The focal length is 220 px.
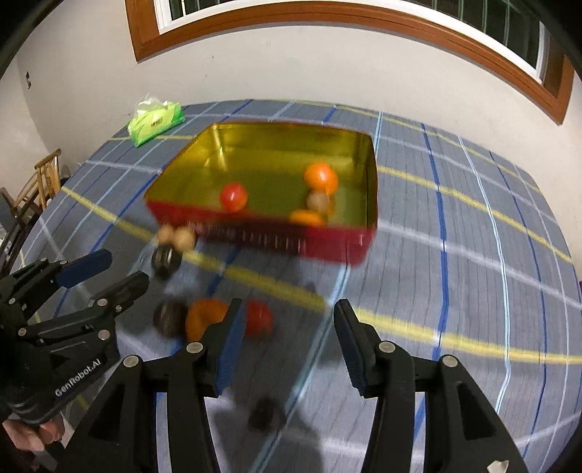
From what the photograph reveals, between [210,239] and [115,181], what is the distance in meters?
0.295

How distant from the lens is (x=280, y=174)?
0.925 ft

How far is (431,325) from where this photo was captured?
0.162 metres

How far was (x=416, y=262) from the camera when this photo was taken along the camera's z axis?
201mm

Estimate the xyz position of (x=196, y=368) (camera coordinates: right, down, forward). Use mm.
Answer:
(-33, 43, 65)

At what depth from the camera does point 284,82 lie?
52.4 cm

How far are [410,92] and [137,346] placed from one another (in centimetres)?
74.1

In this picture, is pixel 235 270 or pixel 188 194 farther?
pixel 188 194

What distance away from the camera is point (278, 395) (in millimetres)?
141

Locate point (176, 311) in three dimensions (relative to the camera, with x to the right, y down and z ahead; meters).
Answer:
(-0.090, 0.051, 0.157)

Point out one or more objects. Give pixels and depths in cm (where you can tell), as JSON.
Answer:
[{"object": "green tissue pack", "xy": [156, 118], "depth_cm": 37.6}, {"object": "small brown fruit", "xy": [317, 202], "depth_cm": 22.1}, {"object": "dark round fruit", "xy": [165, 260], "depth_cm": 18.8}, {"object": "tomato", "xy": [259, 317], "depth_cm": 15.5}, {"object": "wooden chair", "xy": [34, 187]}]

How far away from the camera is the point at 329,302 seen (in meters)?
0.182

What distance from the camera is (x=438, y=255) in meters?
0.203

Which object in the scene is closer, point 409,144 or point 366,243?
point 366,243

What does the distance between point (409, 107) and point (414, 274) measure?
21.09 inches

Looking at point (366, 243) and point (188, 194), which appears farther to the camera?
point (188, 194)

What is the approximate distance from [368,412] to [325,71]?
69.4 centimetres

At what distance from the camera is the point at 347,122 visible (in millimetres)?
382
